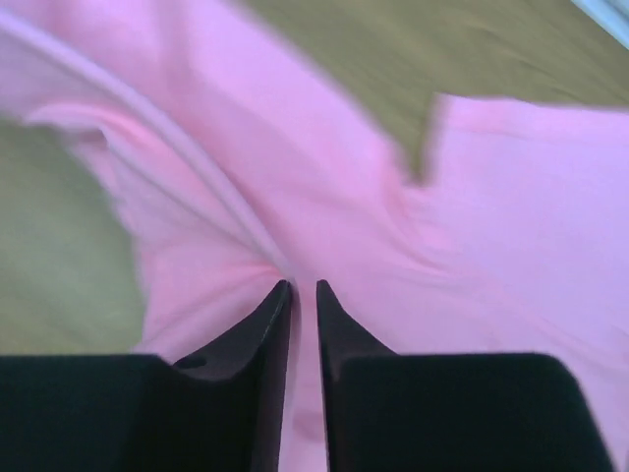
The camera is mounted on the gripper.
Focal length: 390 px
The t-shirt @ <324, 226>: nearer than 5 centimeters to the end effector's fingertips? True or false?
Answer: false
